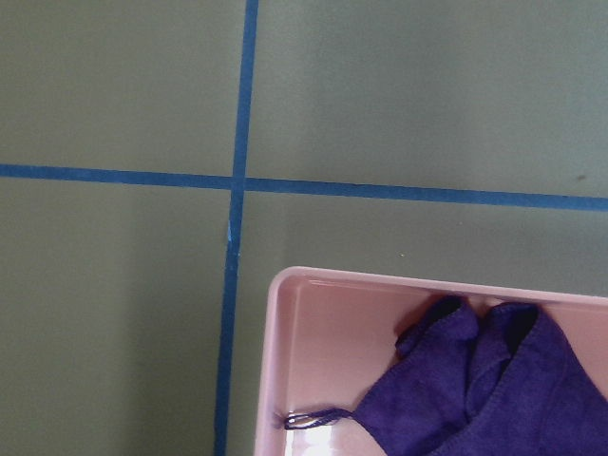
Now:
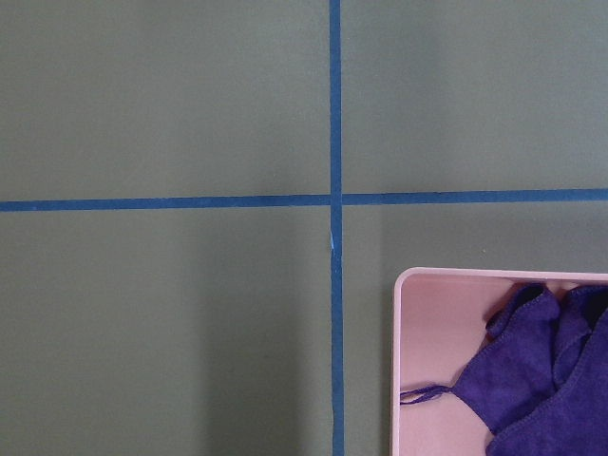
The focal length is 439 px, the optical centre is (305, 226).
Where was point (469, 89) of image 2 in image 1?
[400, 69]
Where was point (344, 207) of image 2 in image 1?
[246, 193]
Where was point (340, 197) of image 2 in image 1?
[243, 181]
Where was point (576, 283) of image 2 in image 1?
[500, 299]
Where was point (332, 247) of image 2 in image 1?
[229, 239]
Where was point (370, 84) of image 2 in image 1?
[289, 53]
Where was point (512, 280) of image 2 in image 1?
[428, 291]
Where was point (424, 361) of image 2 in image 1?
[323, 379]
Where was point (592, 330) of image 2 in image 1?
[512, 354]
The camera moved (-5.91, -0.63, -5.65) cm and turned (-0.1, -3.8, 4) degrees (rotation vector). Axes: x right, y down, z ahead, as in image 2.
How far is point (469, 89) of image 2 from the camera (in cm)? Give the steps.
Match in image 1: (400, 69)
Lens distortion: small
Without the rotation = (400, 69) rotated by (0.1, 3.8, -4) degrees = (420, 58)
Disparity in x = 420 - 469 = -49 px
Pixels from centre = 420 - 305 = 115 px
Depth = (focal length × move right - pixels from centre × move ahead) / disparity = (439 × (-5.91) - 115 × (-5.65)) / (-49) = (-2594.49 - (-649.75)) / (-49) = -1944.74 / (-49) = 39.7 cm
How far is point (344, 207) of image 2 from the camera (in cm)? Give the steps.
Match in image 1: (246, 193)
Lens distortion: small
Without the rotation = (246, 193) rotated by (0.1, 3.8, -4) degrees = (273, 196)
Disparity in x = 273 - 344 = -71 px
Pixels from centre = 273 - 305 = -32 px
Depth = (focal length × move right - pixels from centre × move ahead) / disparity = (439 × (-5.91) - (-32) × (-5.65)) / (-71) = (-2594.49 - 180.8) / (-71) = -2775.29 / (-71) = 39.1 cm
